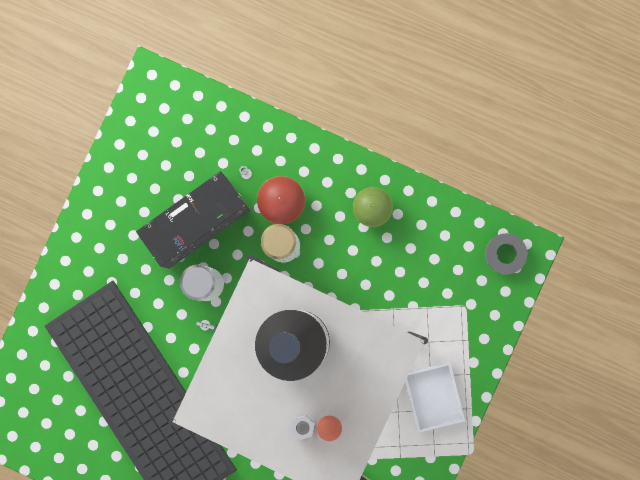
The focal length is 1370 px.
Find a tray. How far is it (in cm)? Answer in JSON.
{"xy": [434, 397], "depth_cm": 215.8}
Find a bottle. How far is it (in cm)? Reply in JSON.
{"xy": [292, 344], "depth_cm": 135.2}
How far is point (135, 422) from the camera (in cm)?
215.7
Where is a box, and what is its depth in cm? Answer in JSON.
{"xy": [193, 221], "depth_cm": 208.8}
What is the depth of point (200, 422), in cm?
165.1
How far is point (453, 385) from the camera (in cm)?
215.0
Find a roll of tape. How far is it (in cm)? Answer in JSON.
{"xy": [517, 247], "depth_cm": 215.1}
